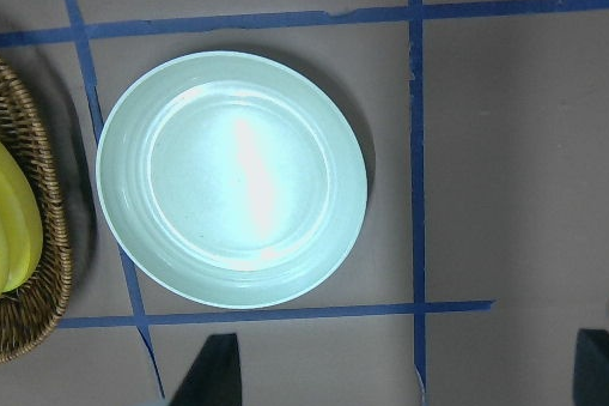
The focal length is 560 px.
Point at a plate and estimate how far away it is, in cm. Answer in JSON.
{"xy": [232, 180], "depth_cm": 42.7}
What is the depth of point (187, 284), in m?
0.443
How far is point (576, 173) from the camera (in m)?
0.432
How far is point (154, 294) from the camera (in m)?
0.469
